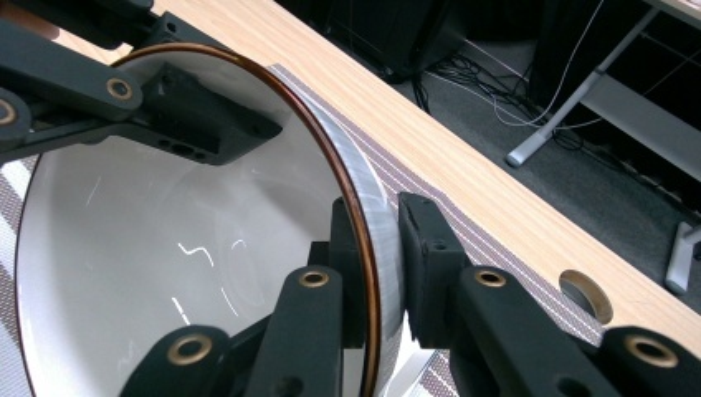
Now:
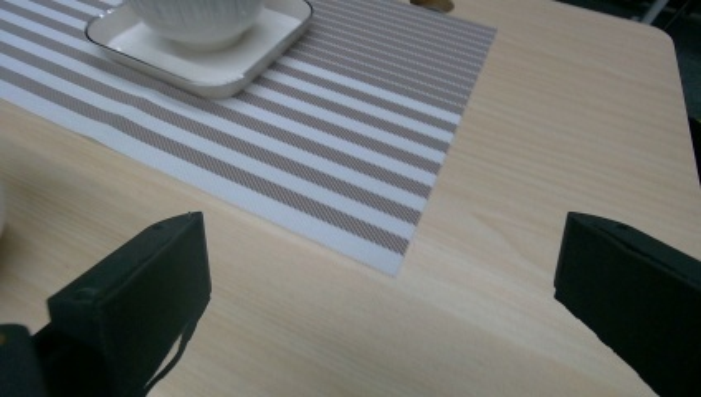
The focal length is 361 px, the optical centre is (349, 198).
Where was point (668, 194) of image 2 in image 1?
out of view
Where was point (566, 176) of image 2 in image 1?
out of view
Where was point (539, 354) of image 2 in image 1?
out of view
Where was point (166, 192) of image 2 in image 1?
out of view
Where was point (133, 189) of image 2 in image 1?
out of view
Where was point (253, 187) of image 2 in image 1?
out of view
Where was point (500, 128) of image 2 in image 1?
out of view
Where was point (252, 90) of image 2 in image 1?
out of view
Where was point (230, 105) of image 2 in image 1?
out of view
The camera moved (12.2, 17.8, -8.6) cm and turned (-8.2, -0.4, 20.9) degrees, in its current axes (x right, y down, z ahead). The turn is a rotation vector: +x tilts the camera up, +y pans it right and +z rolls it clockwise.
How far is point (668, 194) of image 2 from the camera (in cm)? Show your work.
In image 1: out of view, so can't triangulate
Depth ~ 25.2 cm
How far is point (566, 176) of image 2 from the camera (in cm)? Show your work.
In image 1: out of view, so can't triangulate
Depth ~ 25.5 cm
